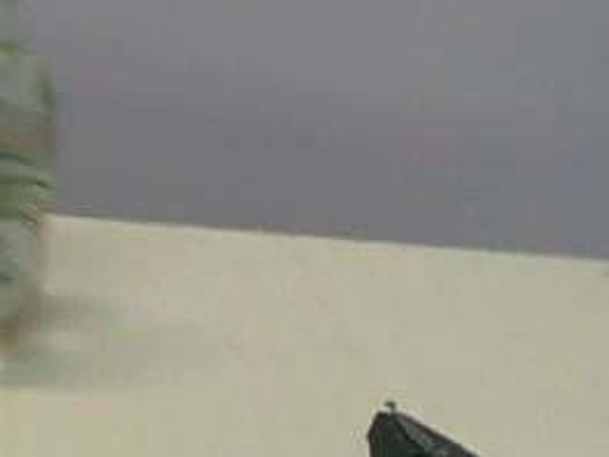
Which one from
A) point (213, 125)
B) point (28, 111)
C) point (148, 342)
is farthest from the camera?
point (213, 125)

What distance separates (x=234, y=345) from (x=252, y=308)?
0.035 m

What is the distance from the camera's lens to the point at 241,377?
1.325 ft

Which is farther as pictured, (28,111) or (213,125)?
(213,125)

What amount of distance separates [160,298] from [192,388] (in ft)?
0.212

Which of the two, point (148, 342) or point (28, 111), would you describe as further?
point (148, 342)

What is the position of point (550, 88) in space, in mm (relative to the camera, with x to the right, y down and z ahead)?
(160, -91, 650)

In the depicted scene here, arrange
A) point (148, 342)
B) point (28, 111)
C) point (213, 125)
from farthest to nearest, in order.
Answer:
1. point (213, 125)
2. point (148, 342)
3. point (28, 111)

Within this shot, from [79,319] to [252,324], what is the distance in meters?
0.085

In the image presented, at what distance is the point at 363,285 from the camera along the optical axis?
0.498 metres

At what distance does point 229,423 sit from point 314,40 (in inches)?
11.39

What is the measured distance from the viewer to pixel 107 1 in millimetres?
532

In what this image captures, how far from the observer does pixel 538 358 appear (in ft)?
1.584

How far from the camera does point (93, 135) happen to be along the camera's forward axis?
572 mm

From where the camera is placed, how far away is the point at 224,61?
57.3cm

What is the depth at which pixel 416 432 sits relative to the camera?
0.133 meters

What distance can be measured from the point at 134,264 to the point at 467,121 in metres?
0.283

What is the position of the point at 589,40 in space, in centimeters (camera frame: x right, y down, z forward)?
(18.0, -12.0, 63.9)

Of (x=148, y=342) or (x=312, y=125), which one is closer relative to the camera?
(x=148, y=342)

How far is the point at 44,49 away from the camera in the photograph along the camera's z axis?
533 millimetres

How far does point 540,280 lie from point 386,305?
115 mm

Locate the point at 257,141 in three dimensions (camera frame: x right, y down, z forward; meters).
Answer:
(-0.033, -0.056, 0.608)

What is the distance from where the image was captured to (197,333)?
0.422m
